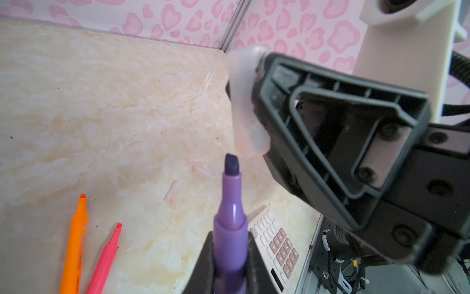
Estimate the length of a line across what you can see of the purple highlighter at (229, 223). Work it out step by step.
Real size ~ 1.4 cm
Endpoints: (213, 223), (247, 224)
Apparent size = sqrt((247 - 213)**2 + (224 - 223)**2) = 34 px
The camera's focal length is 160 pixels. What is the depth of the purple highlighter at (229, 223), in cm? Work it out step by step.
Distance from the camera = focal length * real size / apparent size = 160 * 1.4 / 34 = 6.6 cm
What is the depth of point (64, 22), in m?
0.387
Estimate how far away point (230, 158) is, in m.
0.066
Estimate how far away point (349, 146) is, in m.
0.081
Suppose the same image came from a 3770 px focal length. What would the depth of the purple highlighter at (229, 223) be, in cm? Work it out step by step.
Distance from the camera = focal length * real size / apparent size = 3770 * 1.4 / 34 = 155.2 cm
